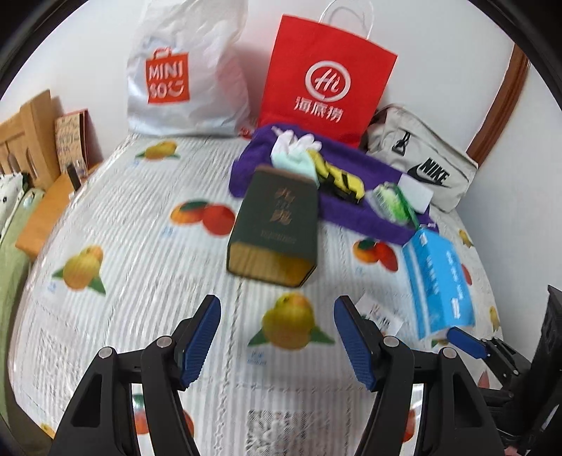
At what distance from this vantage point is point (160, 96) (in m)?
0.261

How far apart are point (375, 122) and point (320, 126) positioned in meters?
0.171

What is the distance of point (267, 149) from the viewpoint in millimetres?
323

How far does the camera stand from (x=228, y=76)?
27.4 centimetres

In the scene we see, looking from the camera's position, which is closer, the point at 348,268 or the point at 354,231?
the point at 348,268

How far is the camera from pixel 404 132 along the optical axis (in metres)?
0.390

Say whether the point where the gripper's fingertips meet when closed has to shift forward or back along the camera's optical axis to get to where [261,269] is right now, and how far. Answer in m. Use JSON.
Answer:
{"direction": "forward", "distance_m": 0.076}

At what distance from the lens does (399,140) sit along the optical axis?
1.316 feet

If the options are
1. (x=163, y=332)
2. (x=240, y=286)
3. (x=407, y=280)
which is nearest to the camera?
(x=163, y=332)

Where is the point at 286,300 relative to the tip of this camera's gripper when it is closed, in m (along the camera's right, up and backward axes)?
(0.009, -0.025, -0.093)

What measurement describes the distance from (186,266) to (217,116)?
0.279 metres

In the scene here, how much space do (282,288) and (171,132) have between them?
13.85 inches

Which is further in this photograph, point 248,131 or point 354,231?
point 248,131

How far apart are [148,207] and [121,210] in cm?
4.1

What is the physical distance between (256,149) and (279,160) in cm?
4.7

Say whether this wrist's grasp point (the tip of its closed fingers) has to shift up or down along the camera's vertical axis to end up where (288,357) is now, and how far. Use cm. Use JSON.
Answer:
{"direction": "down", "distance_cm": 7.4}

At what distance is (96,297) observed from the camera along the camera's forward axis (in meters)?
0.164

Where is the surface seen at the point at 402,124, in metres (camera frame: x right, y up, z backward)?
(0.290, 0.279, -0.384)

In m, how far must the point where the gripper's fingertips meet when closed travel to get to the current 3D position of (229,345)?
0.089

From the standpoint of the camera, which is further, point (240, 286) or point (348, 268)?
point (348, 268)

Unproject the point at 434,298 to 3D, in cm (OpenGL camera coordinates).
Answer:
(20.1, -7.0, -21.6)

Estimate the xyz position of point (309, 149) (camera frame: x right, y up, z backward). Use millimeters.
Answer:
(50, 149, -317)

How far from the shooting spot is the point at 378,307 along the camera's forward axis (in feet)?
0.780

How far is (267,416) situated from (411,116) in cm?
59.6

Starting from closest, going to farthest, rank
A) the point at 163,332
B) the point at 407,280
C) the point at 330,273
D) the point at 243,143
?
the point at 163,332
the point at 330,273
the point at 407,280
the point at 243,143

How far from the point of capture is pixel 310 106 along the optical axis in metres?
0.362

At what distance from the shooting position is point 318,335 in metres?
0.207
